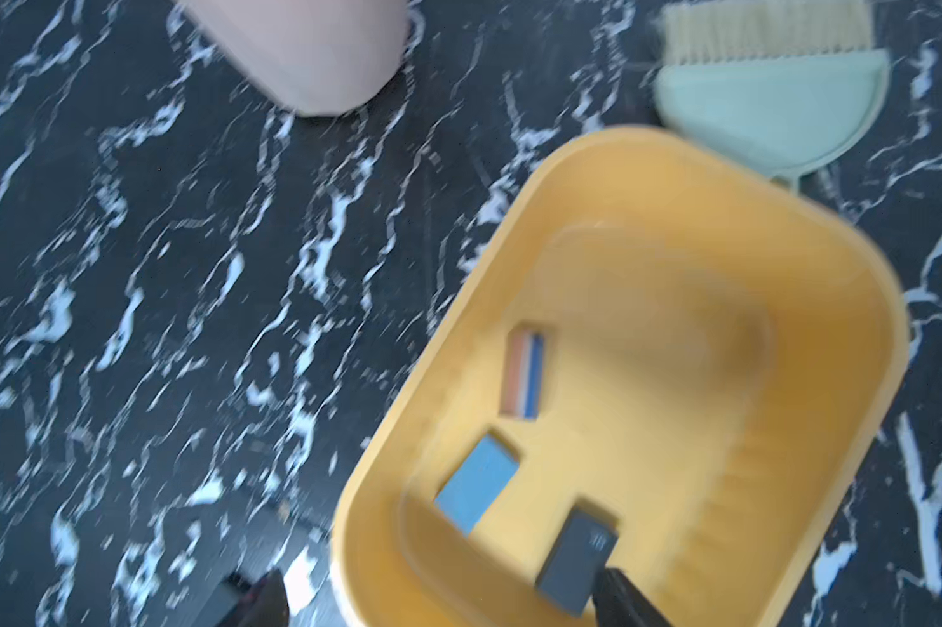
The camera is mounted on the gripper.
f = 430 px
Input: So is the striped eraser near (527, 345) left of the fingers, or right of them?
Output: My answer: right.
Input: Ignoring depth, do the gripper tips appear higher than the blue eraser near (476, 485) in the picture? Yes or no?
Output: No.
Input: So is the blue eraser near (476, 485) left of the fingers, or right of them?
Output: My answer: right.
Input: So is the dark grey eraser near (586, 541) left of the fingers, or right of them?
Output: My answer: right.
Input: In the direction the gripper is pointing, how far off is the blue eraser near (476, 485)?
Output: The blue eraser near (476, 485): 11.1 centimetres.
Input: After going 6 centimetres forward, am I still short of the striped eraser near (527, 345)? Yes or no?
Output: yes
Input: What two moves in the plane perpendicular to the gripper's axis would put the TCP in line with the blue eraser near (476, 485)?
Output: The sideways and vertical offset from the gripper's axis to the blue eraser near (476, 485) is 1.6 centimetres to the right and 7.5 centimetres down.
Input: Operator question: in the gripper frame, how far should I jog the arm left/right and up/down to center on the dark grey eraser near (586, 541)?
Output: The gripper should go 7.1 centimetres to the right and 9.2 centimetres down.
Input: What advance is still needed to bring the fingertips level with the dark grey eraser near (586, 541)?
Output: Approximately 9.2 centimetres.
